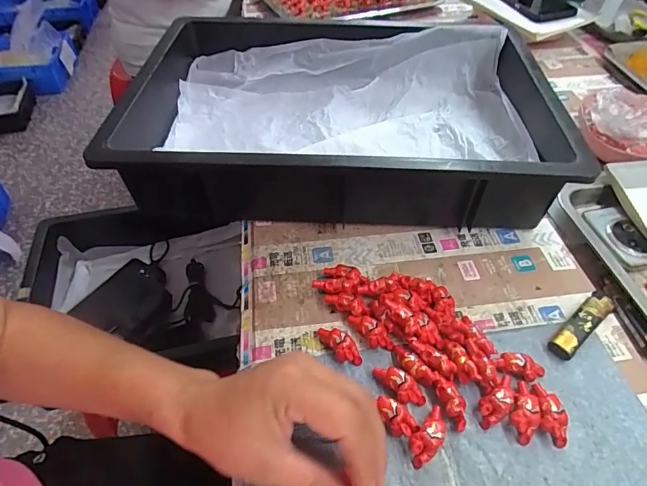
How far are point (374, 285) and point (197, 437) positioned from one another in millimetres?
188

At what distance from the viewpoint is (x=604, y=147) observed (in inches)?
19.62

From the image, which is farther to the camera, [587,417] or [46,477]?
[46,477]

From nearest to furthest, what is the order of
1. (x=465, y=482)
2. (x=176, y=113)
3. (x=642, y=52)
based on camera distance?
(x=465, y=482)
(x=176, y=113)
(x=642, y=52)

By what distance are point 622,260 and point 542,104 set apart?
176 mm

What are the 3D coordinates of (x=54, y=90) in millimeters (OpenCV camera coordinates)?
(-1270, -723, 2077)

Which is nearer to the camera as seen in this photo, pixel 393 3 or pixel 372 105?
pixel 372 105

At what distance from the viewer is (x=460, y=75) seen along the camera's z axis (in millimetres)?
583

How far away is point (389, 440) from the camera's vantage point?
308 millimetres

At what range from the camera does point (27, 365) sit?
0.997ft

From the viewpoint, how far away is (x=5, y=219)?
147.9 centimetres

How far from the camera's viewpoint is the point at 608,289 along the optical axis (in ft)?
1.265

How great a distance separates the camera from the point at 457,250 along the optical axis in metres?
0.429

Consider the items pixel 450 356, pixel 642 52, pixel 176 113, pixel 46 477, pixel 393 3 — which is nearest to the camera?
pixel 450 356

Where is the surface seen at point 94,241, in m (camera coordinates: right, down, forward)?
(-0.387, -0.002, 0.744)

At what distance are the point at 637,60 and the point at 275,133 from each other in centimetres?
56.2

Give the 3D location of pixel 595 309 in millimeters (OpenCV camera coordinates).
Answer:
(232, 56, 366)

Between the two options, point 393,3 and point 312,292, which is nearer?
point 312,292

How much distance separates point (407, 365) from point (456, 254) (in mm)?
141

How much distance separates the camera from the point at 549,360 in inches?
13.67

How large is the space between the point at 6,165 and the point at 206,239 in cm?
141.3

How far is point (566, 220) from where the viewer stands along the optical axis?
44.6 cm

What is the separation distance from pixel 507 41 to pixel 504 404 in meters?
0.451
